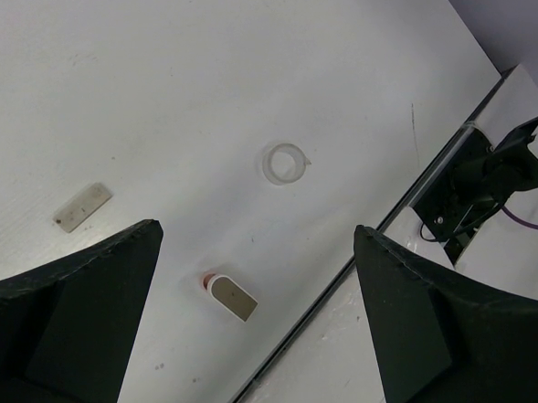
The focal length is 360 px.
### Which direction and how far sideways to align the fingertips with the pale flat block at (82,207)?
184 mm to the left.

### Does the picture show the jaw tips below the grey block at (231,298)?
No.

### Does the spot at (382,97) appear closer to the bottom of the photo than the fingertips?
No.

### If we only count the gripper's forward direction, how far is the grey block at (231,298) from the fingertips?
About 67 mm.

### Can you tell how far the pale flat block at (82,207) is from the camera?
About 360 mm.

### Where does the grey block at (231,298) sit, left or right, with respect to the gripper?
Left.

